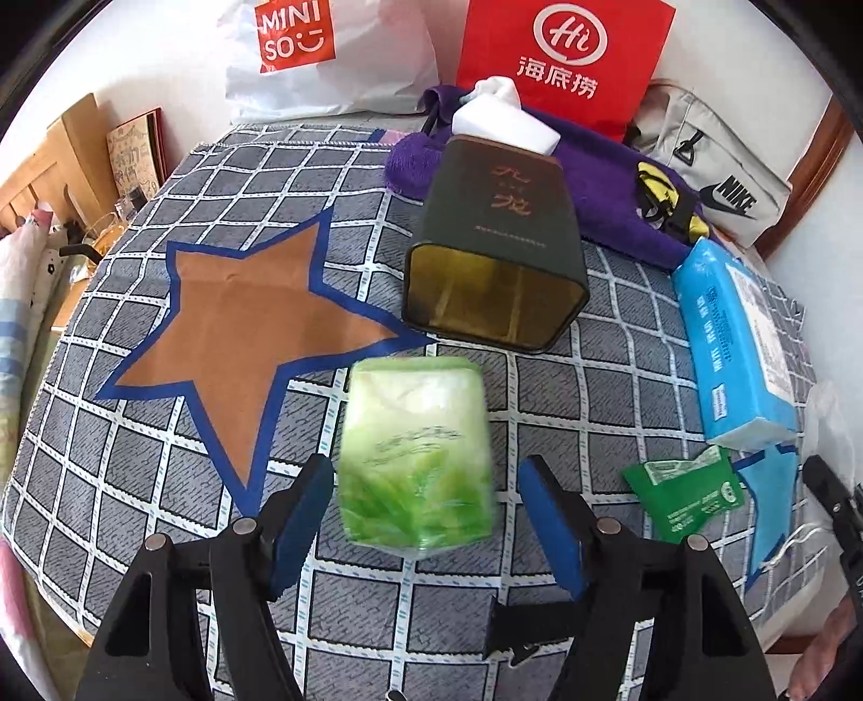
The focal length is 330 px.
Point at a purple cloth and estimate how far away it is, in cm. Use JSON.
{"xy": [600, 169], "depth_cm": 29.3}
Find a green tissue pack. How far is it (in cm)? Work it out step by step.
Position in the image: (415, 458)
Edges: (338, 460), (491, 456)
Apparent size = sqrt((491 - 338)**2 + (460 - 456)**2) = 153 px
Real size ~ 5.6 cm
Distance = focal length * real size / apparent size = 330 * 5.6 / 153 = 12.1 cm
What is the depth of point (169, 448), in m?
0.127
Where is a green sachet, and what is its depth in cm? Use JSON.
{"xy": [681, 493], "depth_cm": 13.3}
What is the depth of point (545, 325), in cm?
15.1
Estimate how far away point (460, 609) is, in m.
0.116
